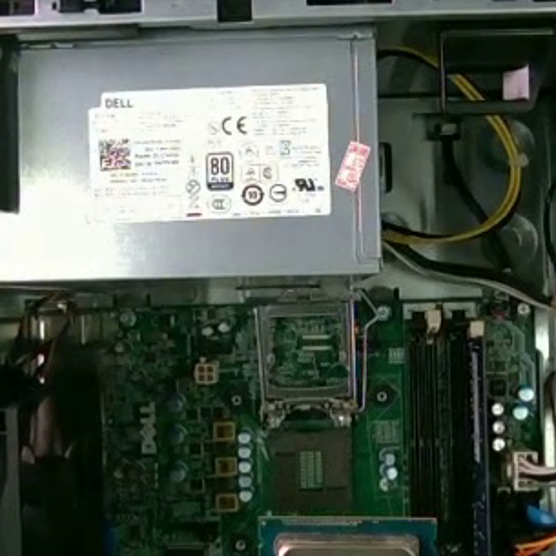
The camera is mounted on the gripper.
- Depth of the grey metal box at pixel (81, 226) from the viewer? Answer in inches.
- about 9.2in
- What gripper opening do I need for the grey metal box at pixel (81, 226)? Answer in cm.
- about 7.9cm
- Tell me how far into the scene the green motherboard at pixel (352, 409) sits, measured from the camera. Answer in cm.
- about 36.9cm
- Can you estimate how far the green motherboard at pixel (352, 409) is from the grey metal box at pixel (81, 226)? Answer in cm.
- about 18.5cm
